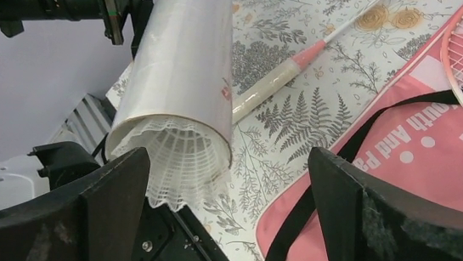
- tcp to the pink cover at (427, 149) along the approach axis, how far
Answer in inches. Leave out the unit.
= 3.5
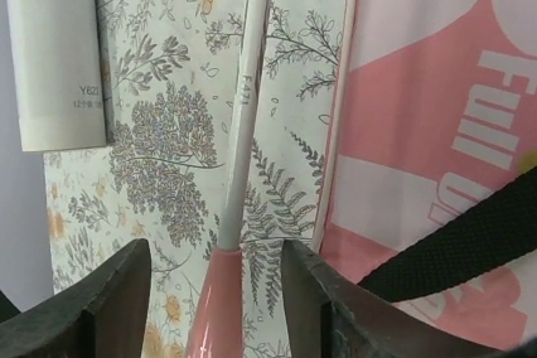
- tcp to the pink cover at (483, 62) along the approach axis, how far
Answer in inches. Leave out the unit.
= 1.3
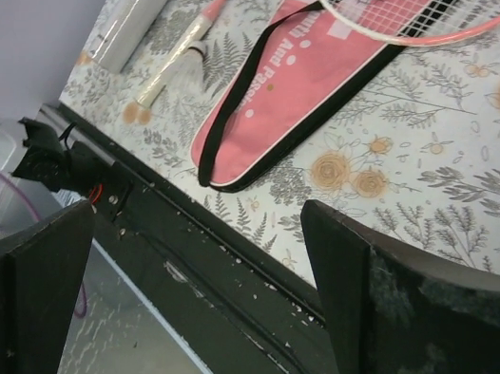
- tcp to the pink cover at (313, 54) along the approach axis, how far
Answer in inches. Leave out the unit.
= 10.8
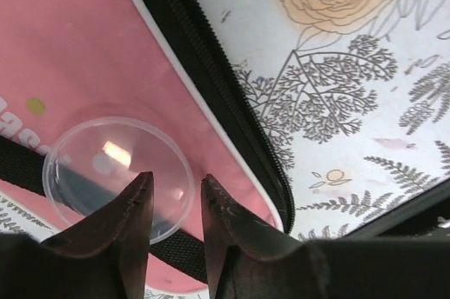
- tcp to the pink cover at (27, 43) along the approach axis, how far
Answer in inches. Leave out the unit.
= 0.9
